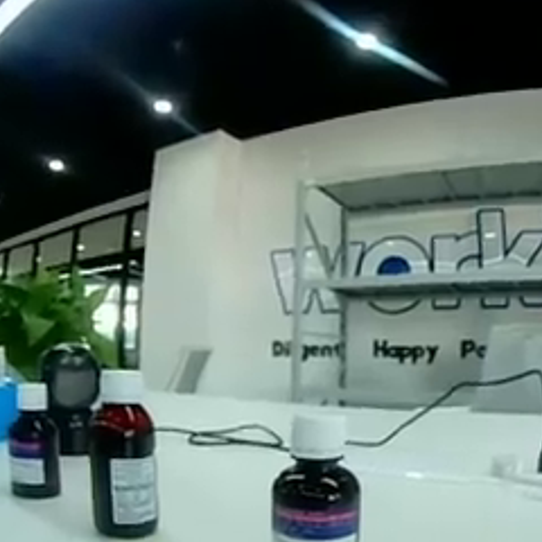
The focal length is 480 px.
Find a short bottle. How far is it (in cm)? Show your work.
Location: (315, 513)
Edge pixels: (272, 506), (360, 506)
Apparent size = 360 - 272 = 88 px
True size ≈ 4.4 cm
Depth = focal length · true size / apparent size = 480 · 4.4 / 88 = 24.0 cm
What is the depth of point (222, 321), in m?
3.435
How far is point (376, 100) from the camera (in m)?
3.015
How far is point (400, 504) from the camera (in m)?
0.384
